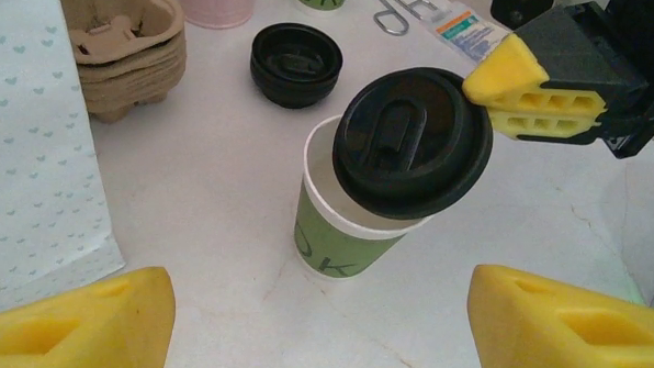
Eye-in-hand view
<question>Sweeping your gaze down the frame from its upper edge, which would you notice first, the open green paper cup or the black lid?</question>
<answer>the black lid</answer>
<question>Suppose the photo is turned upside down. Does the black lid end up nearer the bottom than the open green paper cup?</question>
<answer>yes</answer>
